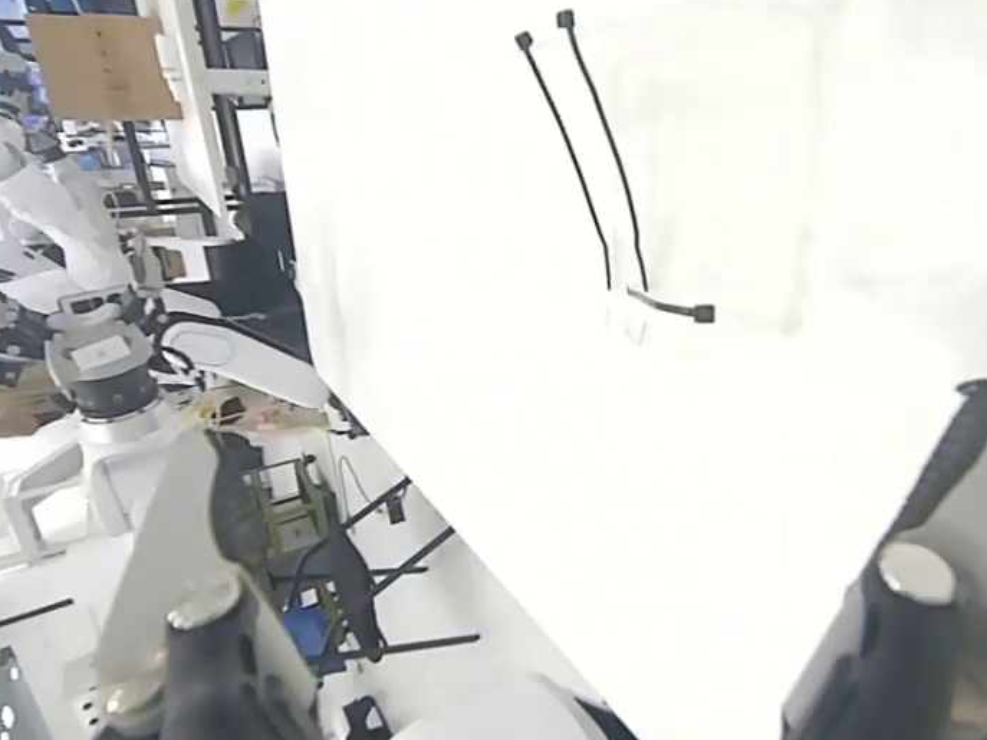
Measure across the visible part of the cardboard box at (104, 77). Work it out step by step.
Physical span: about 23.6 cm
Edges: (104, 15), (104, 119)
Span in the image = 119 - 15 = 104 px
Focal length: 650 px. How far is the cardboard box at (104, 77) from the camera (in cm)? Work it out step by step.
Distance = focal length * physical span / span in the image = 650 * 23.6 / 104 = 147.5 cm
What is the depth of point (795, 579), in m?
0.217
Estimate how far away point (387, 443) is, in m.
0.606
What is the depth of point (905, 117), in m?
0.155
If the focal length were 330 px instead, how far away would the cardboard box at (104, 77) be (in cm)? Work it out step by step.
Distance = focal length * physical span / span in the image = 330 * 23.6 / 104 = 74.9 cm
